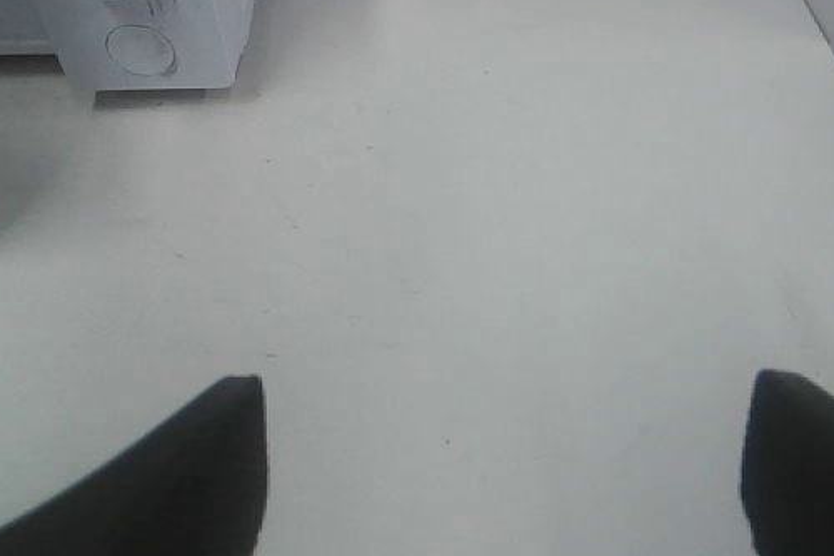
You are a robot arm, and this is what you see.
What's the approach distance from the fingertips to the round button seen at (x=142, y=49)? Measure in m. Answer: Around 0.379 metres forward.
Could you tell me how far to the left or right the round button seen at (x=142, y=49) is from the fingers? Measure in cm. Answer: 19.7 centimetres left, approximately.
